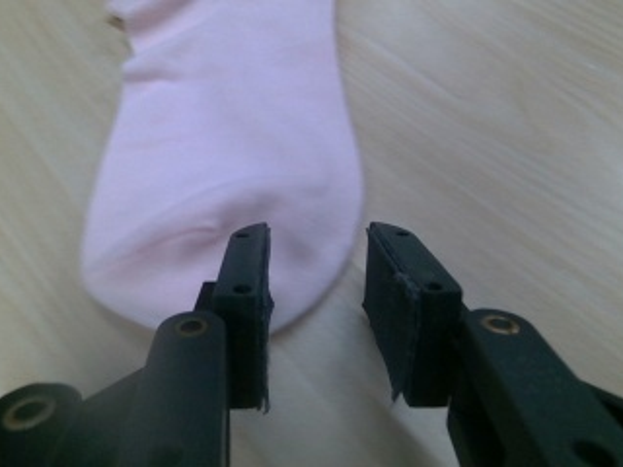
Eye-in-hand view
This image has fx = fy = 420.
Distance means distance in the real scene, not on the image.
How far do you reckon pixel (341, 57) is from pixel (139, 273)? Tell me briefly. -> 107 mm
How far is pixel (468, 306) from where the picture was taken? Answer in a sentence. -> Pixel (468, 306) sits about 115 mm away.
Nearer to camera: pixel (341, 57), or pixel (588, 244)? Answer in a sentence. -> The nearer one is pixel (588, 244).
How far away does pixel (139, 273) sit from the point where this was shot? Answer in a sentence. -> I'd estimate 116 mm.
